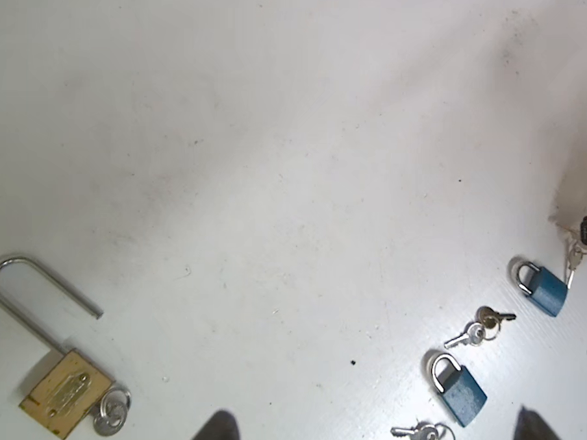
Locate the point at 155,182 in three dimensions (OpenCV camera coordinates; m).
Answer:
(-0.075, -0.021, 0.268)

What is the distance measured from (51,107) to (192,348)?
147mm

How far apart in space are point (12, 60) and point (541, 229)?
1.144 feet

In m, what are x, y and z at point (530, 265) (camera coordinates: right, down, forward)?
(0.171, 0.031, 0.289)

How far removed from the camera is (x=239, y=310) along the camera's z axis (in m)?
0.26

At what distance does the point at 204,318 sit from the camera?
262mm

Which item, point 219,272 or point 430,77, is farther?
point 430,77

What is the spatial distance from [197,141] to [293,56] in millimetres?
82

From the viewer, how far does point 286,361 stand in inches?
10.39

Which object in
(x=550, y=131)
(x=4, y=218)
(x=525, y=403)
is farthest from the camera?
(x=550, y=131)

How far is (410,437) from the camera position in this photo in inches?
10.49

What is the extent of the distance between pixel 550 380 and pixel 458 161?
158 mm

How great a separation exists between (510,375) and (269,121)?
0.23 metres

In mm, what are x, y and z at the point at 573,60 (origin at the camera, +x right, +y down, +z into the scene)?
(237, -126, 322)

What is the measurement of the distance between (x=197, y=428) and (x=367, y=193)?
0.518ft

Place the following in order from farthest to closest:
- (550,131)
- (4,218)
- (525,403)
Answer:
1. (550,131)
2. (525,403)
3. (4,218)

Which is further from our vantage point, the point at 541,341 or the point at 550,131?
the point at 550,131

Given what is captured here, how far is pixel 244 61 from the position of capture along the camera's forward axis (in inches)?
11.22

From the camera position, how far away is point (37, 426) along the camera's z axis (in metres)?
0.25

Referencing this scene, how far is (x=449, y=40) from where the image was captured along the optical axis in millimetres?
308

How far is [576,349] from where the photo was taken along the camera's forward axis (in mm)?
288

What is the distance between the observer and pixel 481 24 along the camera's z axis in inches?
12.36

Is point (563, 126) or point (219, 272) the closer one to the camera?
point (219, 272)
